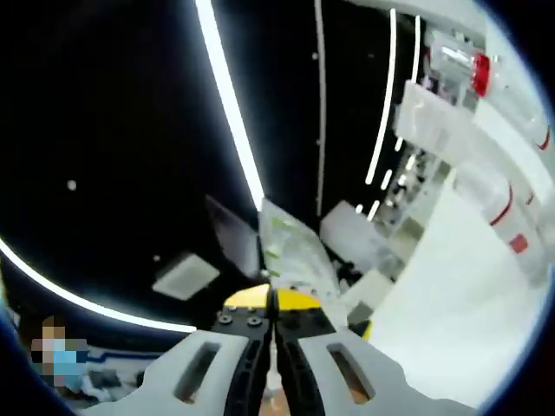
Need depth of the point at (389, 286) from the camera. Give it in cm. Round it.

162 cm

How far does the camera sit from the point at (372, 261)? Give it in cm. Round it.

363 cm

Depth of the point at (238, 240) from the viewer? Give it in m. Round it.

0.93 m

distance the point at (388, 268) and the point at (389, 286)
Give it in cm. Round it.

165 cm

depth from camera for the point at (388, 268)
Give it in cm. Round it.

295 cm

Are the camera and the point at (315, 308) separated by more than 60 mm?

yes

